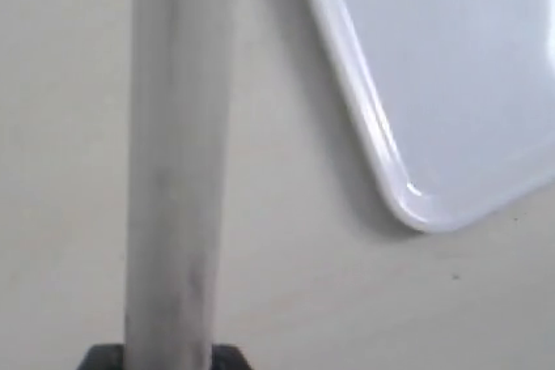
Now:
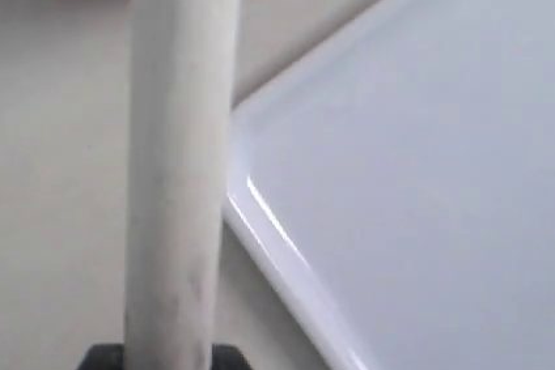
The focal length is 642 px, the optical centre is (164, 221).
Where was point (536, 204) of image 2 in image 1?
out of view
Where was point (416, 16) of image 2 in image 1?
out of view
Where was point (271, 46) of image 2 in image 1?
out of view
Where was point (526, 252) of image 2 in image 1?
[516, 29]
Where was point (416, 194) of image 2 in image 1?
out of view
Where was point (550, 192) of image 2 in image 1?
out of view
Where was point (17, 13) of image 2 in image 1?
out of view
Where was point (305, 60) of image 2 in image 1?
out of view
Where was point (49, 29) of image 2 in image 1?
out of view
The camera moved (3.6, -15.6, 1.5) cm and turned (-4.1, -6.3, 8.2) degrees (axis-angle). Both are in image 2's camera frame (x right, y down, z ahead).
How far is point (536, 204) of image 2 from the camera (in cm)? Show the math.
Match in image 1: out of view, so can't triangulate
Estimated depth ≈ 27.2 cm
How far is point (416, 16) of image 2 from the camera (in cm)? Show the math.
Match in image 1: out of view, so can't triangulate
Estimated depth ≈ 25.4 cm
